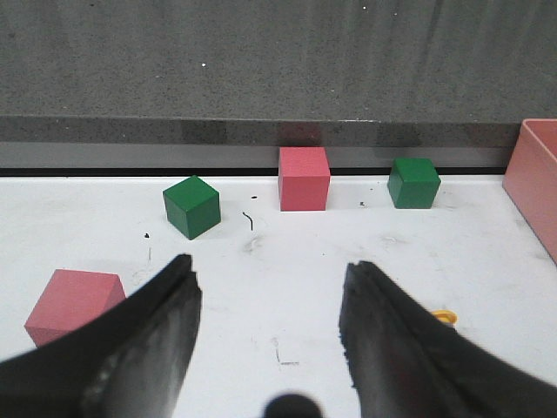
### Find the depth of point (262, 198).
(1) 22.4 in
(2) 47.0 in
(1)

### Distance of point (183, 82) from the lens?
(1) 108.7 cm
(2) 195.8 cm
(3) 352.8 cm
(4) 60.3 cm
(4)

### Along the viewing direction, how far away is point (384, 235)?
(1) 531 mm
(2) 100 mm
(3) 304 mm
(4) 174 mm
(1)

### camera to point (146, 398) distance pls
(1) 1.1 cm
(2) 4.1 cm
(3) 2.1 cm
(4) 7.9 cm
(4)

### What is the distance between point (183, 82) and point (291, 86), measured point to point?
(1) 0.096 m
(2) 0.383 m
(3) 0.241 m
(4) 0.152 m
(4)

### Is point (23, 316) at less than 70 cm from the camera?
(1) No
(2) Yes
(2)

